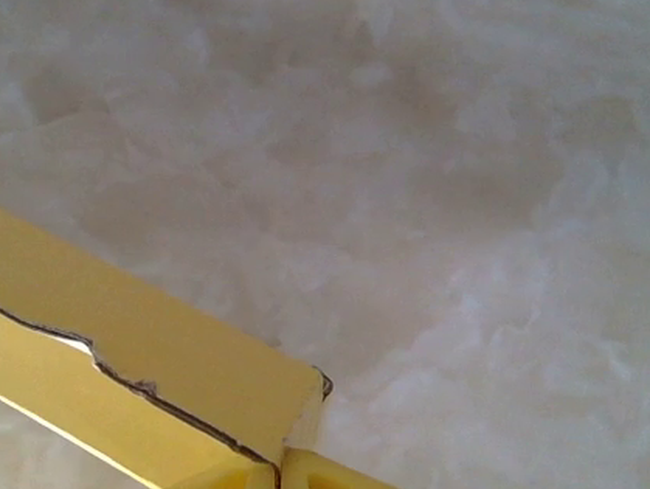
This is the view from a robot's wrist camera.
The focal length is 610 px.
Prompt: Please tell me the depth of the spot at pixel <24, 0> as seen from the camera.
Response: 274 millimeters.

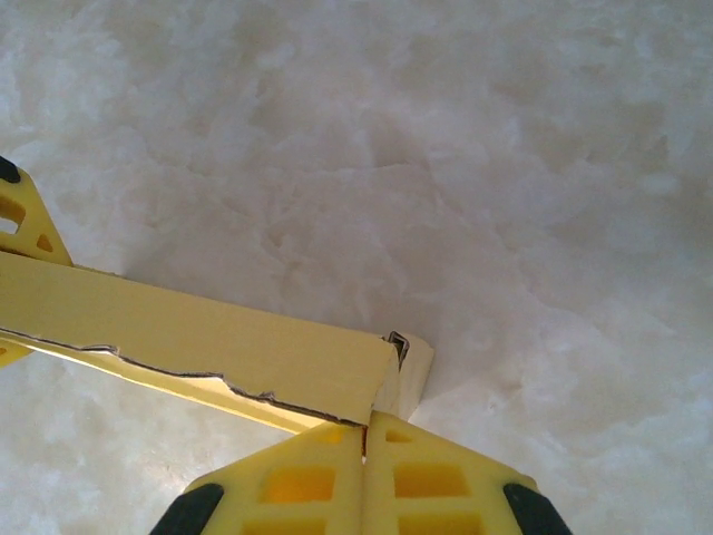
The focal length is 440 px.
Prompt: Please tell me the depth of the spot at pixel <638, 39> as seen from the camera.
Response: 240 millimeters.

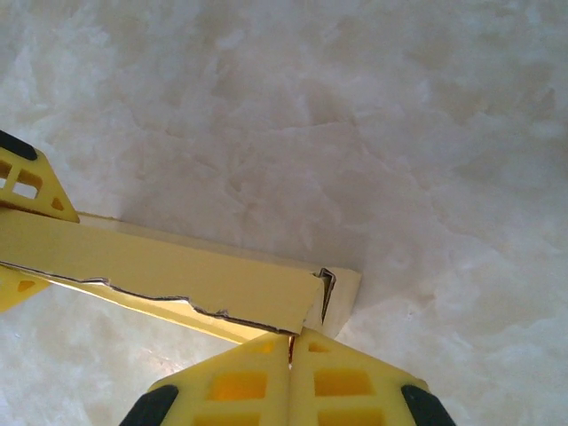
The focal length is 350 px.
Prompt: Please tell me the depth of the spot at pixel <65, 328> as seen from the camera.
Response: 290 millimeters.

